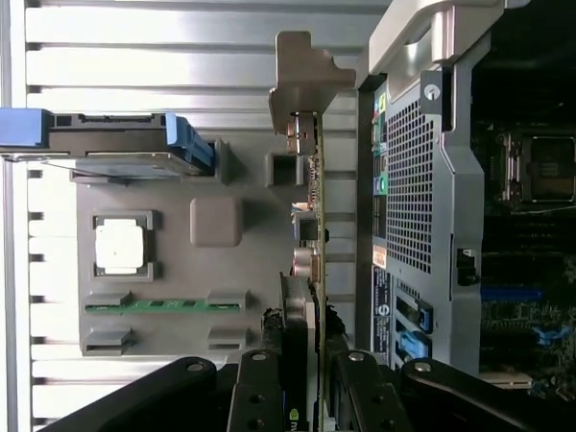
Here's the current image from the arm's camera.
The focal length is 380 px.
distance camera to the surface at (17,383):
363 mm
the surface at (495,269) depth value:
355 mm
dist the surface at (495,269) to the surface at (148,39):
394 mm
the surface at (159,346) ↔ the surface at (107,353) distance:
47 mm
